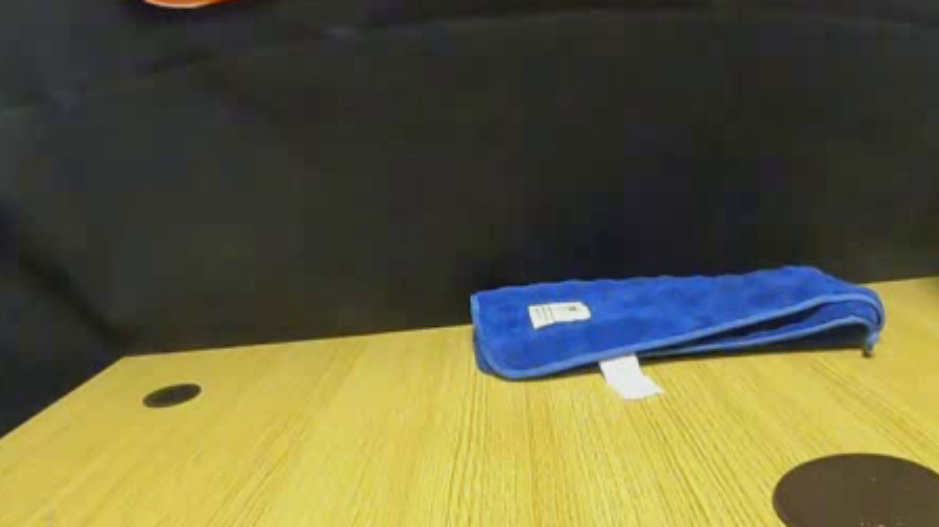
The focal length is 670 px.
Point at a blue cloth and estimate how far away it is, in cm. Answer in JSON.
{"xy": [654, 315], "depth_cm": 57.4}
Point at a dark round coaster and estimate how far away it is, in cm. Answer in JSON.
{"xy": [868, 504], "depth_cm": 30.9}
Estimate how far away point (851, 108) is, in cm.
57.1
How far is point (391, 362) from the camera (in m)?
0.600
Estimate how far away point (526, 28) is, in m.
0.550
